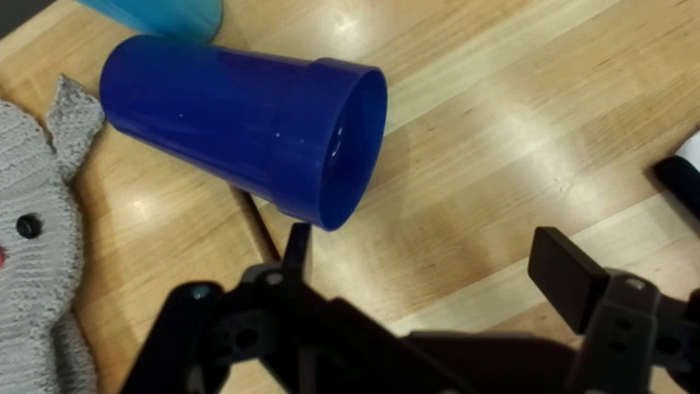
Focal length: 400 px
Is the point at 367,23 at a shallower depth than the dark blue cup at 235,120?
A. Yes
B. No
B. No
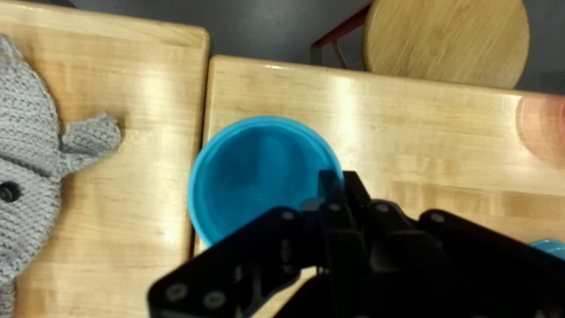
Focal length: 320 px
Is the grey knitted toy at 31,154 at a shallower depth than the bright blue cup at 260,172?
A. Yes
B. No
B. No
